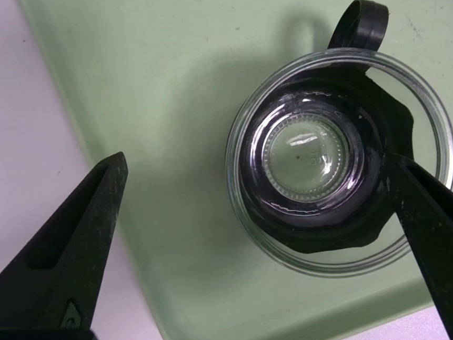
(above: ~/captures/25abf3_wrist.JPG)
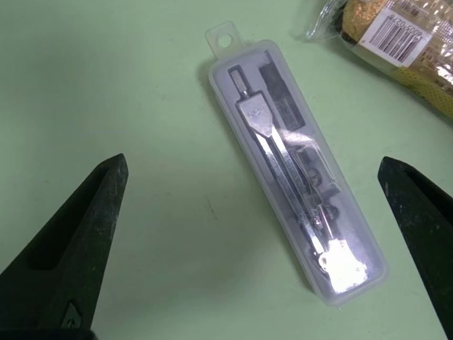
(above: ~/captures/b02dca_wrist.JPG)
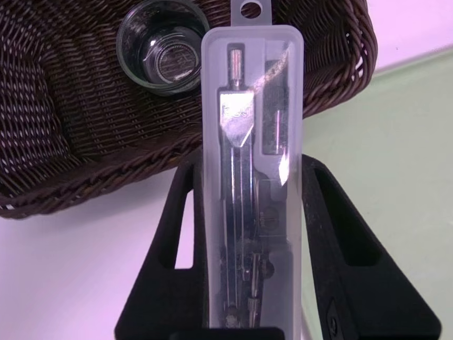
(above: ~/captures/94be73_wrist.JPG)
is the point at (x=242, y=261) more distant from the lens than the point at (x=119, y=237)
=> No
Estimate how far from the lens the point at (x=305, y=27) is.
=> 27.6 centimeters
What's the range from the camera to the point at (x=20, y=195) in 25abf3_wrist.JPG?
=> 16.2 centimeters
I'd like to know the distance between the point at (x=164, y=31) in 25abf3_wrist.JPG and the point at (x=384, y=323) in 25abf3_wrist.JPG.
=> 18.0 centimeters
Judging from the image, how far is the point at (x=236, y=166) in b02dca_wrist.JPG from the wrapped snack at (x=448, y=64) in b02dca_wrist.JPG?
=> 10.6 centimeters
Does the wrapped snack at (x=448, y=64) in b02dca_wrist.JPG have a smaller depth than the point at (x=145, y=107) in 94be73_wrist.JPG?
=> Yes
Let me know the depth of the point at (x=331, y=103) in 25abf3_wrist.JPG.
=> 14.2 centimeters
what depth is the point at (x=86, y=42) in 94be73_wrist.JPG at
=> 33.5 centimeters
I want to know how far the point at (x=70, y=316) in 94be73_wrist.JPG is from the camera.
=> 33.0 centimeters
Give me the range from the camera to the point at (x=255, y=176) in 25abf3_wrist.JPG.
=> 14.5 centimeters
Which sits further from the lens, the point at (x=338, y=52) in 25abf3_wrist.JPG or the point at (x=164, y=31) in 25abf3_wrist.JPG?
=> The point at (x=164, y=31) in 25abf3_wrist.JPG
